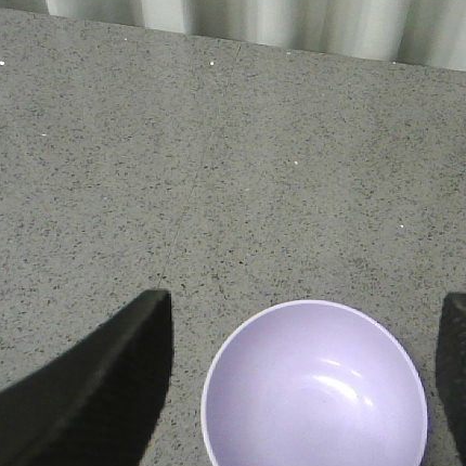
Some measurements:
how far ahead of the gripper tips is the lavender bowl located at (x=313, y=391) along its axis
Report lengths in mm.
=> Looks like 191mm.
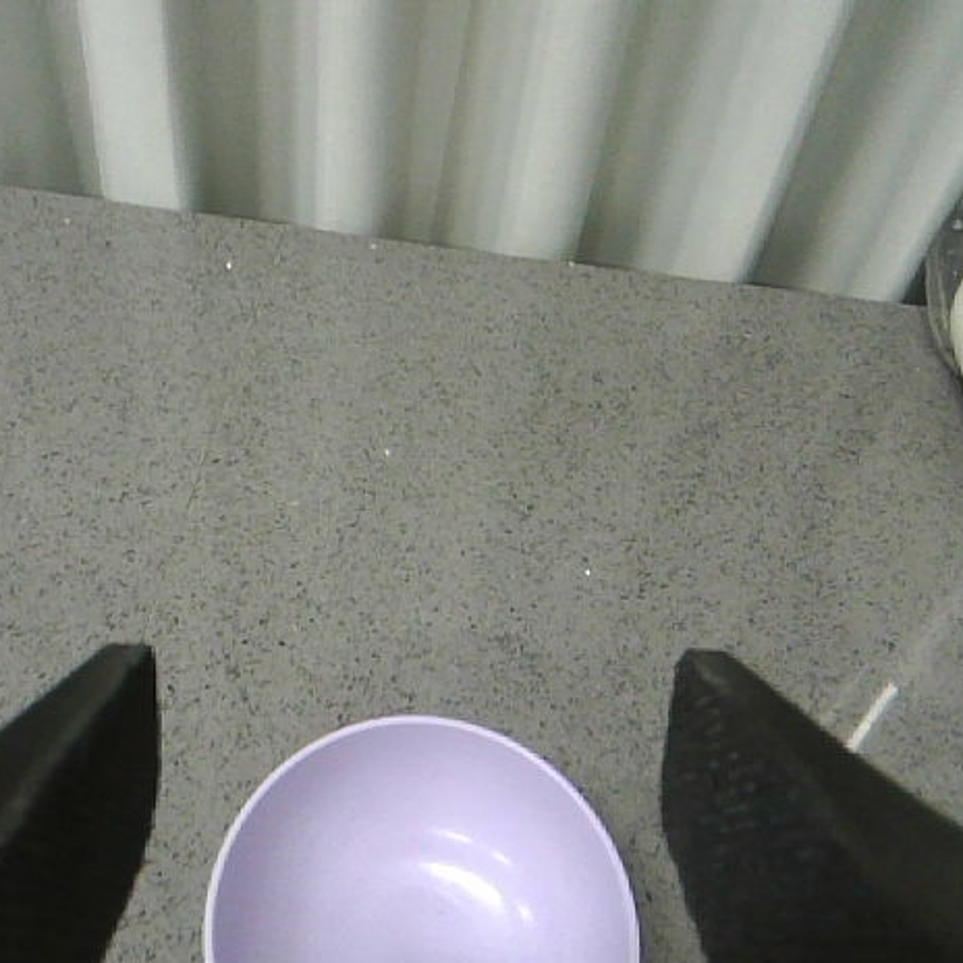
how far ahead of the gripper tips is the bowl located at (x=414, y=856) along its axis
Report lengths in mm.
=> Looks like 192mm.
